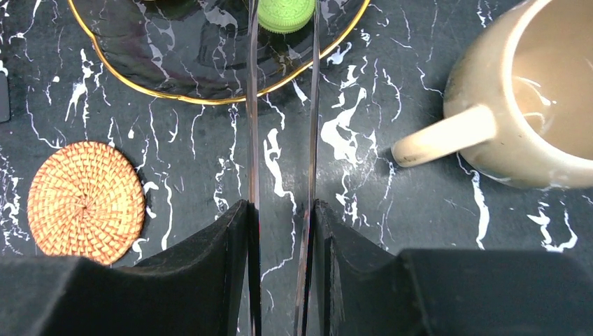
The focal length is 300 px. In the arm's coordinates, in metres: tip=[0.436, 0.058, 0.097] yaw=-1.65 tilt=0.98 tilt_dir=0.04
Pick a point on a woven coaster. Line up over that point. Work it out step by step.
Woven coaster: at (85, 204)
Spot straight below the gripper: (303, 204)
Error right in the image ≈ -0.181 m
Error up in the image ≈ -0.001 m
Image right, in the arm's axes = (cos(yaw), sin(yaw)) = (cos(-1.65), sin(-1.65)) = (-0.079, -0.997)
Image up, in the arm's axes = (-sin(yaw), cos(yaw)) = (0.997, -0.079)
Move = error right × image right + error up × image up = -0.181 × (-0.079, -0.997) + (-0.001) × (0.997, -0.079) = (0.013, 0.181) m
New position = tip + move = (0.436, 0.058) + (0.013, 0.181) = (0.449, 0.239) m
Length of the move = √(0.013² + 0.181²) = 0.181 m
Lined up before moving (within 0.02 m)? 0.181 ≥ 0.02, so no
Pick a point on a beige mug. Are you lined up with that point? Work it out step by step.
Beige mug: at (515, 125)
Spot straight below the gripper: (303, 204)
Error right in the image ≈ 0.107 m
Error up in the image ≈ 0.036 m
Image right, in the arm's axes = (cos(yaw), sin(yaw)) = (cos(-1.65), sin(-1.65)) = (-0.079, -0.997)
Image up, in the arm's axes = (-sin(yaw), cos(yaw)) = (0.997, -0.079)
Move = error right × image right + error up × image up = 0.107 × (-0.079, -0.997) + 0.036 × (0.997, -0.079) = (0.027, -0.110) m
New position = tip + move = (0.436, 0.058) + (0.027, -0.110) = (0.463, -0.052) m
Length of the move = √(0.027² + (-0.110)²) = 0.113 m
Lined up (within 0.02 m)? 0.113 ≥ 0.02, so no
